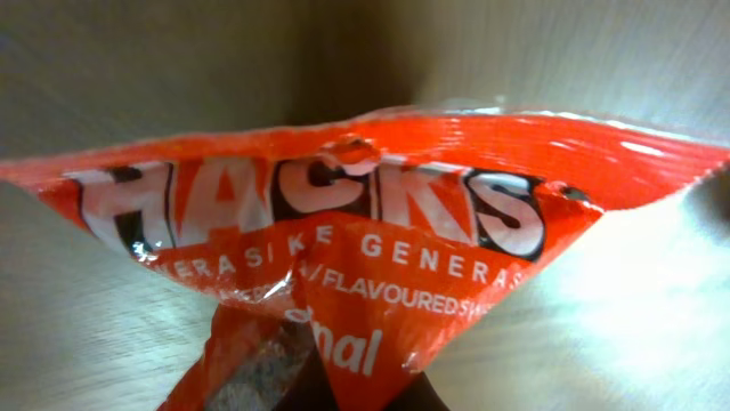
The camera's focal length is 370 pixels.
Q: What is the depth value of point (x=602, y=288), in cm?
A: Roughly 14.3cm from the viewpoint.
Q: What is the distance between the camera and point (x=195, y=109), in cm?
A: It's roughly 11.4cm from the lens.
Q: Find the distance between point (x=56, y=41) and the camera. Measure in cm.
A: Roughly 10.6cm.
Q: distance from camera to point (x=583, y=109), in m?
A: Maybe 0.113m.
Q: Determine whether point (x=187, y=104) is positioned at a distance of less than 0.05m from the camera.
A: Nope.
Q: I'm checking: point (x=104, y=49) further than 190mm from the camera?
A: Nope.
